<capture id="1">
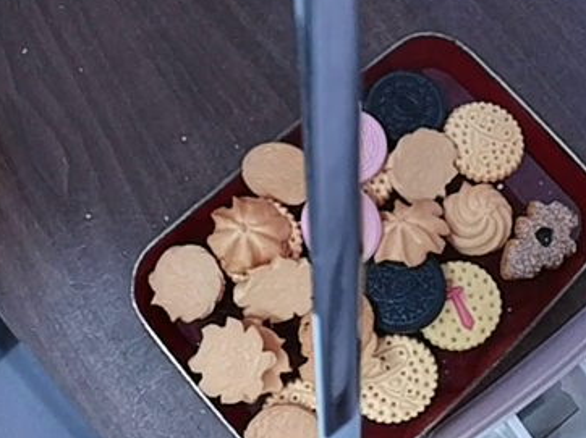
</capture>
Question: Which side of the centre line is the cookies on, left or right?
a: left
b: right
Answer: b

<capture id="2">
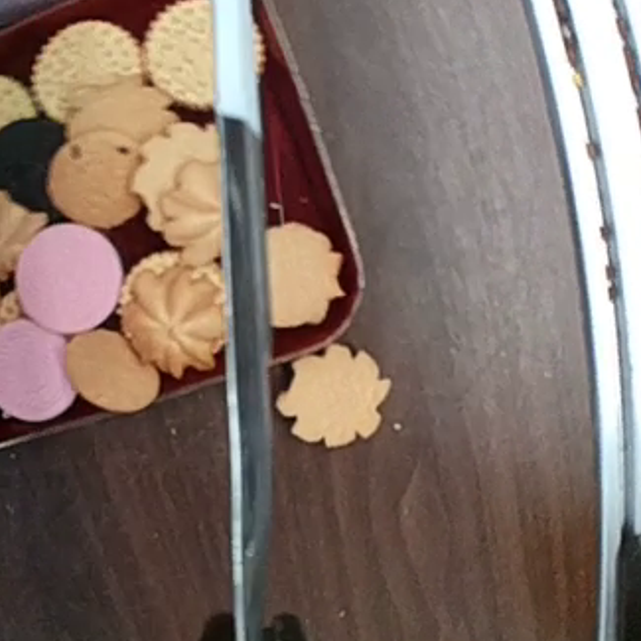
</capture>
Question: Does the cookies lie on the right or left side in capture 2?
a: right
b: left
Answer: b

